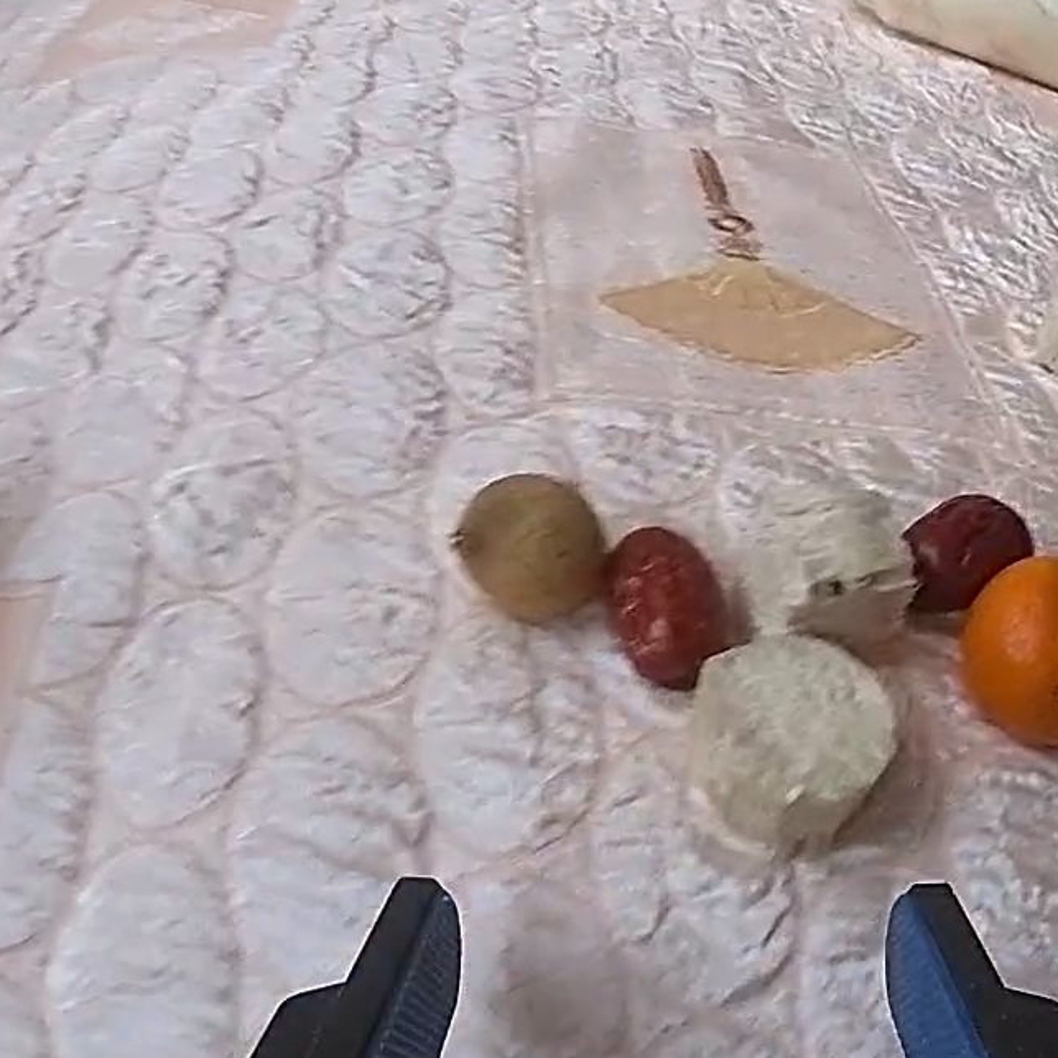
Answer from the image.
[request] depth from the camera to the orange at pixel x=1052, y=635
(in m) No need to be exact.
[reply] It's roughly 0.16m from the lens.
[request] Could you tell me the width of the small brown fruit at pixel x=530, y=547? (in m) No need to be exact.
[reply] Maybe 0.02m.
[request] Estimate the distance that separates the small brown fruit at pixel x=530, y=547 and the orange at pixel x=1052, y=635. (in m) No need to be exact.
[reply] Best guess: 0.09m.
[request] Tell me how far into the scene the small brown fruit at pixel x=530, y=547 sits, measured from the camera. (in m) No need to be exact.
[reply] Depth: 0.16m.
